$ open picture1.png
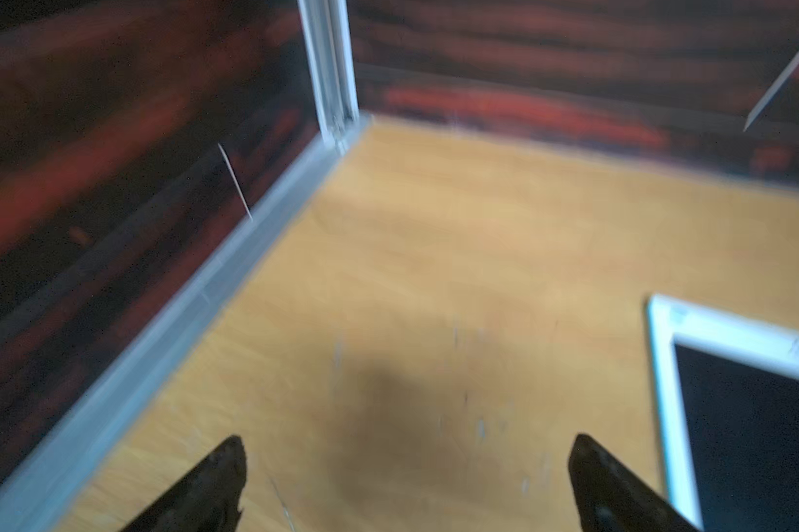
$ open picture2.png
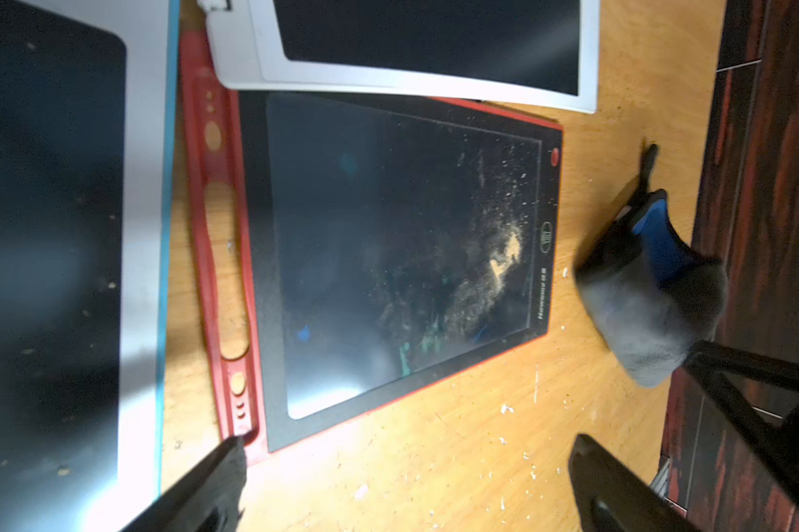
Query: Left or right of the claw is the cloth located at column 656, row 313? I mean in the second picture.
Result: Easy: right.
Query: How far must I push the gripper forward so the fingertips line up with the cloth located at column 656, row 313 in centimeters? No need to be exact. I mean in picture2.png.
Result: Around 16 cm forward.
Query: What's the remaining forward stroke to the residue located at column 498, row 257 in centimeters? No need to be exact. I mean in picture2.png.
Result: About 13 cm.
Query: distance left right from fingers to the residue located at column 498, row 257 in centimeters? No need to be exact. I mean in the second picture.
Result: Best guess: 6 cm to the right.
